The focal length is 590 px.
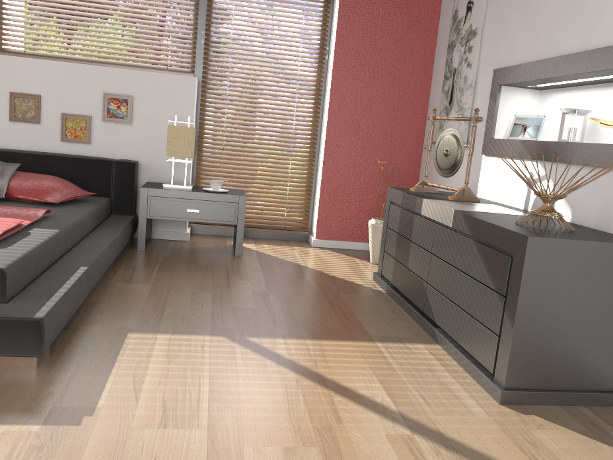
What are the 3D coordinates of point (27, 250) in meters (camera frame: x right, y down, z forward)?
(-1.11, 0.08, 2.35)

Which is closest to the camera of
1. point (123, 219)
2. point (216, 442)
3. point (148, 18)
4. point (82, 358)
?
point (216, 442)

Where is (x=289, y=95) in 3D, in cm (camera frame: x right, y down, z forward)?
(-13, -106, 463)

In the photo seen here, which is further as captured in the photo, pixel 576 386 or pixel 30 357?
pixel 576 386

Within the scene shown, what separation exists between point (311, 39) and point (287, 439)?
11.6 feet

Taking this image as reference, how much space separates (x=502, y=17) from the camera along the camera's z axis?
3.50 meters

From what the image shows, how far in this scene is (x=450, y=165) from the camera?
3264 millimetres

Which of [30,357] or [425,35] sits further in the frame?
[425,35]

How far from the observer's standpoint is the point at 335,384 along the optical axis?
211cm

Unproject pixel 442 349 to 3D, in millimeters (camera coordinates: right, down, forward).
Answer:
(604, 528, 2583)

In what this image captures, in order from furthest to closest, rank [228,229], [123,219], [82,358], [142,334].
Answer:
1. [228,229]
2. [123,219]
3. [142,334]
4. [82,358]

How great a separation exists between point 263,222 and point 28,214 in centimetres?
209

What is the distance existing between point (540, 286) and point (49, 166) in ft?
10.8

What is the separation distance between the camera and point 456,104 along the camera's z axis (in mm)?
4043

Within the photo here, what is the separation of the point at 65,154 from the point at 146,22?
3.83 ft

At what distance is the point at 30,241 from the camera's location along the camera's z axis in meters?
2.51

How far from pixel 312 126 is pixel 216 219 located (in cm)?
122

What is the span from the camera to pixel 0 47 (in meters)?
4.28

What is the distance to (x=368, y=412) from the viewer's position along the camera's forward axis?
1911mm

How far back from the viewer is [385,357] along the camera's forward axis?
241 centimetres

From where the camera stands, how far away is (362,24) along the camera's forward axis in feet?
14.6

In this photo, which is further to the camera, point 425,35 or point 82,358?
point 425,35

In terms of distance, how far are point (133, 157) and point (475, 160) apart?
239 centimetres
